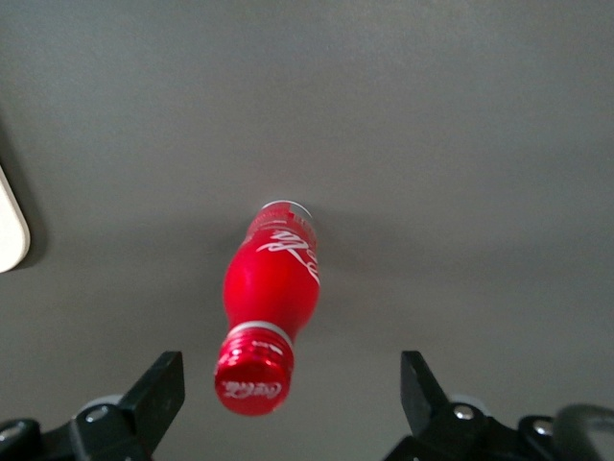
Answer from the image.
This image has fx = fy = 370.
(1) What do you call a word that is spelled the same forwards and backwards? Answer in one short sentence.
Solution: It is called a palindrome.
(2) i need the depth for pixel (356, 285)
Answer in centimeters. A rough figure will do. Format: JSON
Solution: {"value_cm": 32}
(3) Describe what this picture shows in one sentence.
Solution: A red Coca-Cola bottle stands on a plain grey surface, with black gripper fingers at the bottom corners and part of a white object at the left edge.
(4) Need depth of the small glossy red coke bottle at (271, 296) from the camera. Answer in centimeters. A rough figure will do. Format: JSON
Solution: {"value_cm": 15}
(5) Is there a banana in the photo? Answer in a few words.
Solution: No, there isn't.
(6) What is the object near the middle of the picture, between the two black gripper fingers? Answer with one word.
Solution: Bottle
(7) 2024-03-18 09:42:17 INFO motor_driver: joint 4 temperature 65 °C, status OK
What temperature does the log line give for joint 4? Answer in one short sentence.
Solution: The log gives joint 4's temperature as 65 °C.
